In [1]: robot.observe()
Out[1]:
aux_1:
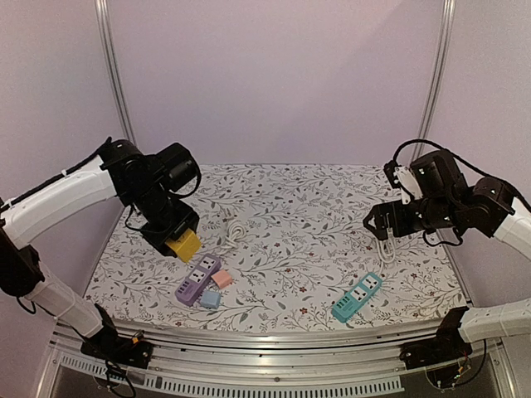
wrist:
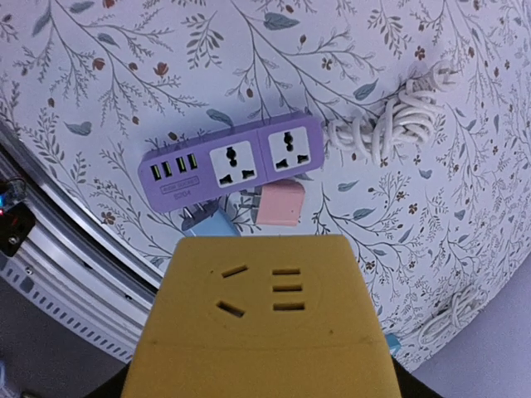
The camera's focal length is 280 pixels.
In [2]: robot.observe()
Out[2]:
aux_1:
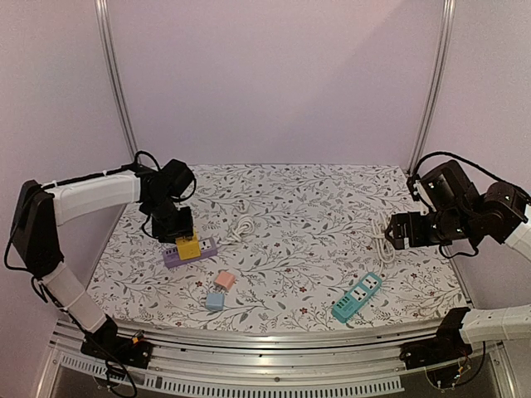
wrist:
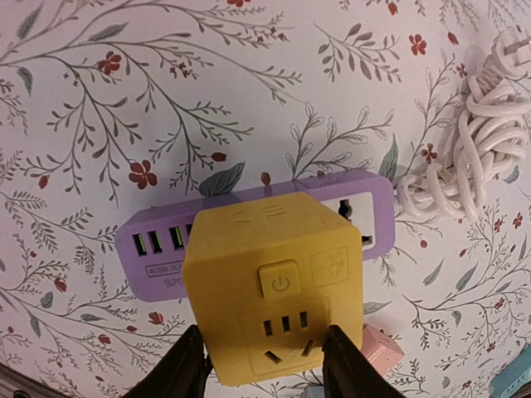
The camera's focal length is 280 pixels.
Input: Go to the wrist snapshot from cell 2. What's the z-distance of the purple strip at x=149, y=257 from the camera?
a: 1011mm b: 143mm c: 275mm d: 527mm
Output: b: 143mm
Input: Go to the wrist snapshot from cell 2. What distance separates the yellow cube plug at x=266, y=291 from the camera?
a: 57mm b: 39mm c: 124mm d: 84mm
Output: d: 84mm
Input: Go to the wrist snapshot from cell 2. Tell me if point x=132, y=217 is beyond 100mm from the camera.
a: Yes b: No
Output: a: Yes
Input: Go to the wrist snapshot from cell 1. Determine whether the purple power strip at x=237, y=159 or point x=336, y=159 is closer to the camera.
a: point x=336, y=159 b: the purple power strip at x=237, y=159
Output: b: the purple power strip at x=237, y=159
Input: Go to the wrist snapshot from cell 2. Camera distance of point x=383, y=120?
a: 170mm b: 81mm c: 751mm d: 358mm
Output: a: 170mm
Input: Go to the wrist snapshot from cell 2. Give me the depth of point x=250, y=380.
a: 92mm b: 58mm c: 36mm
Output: a: 92mm
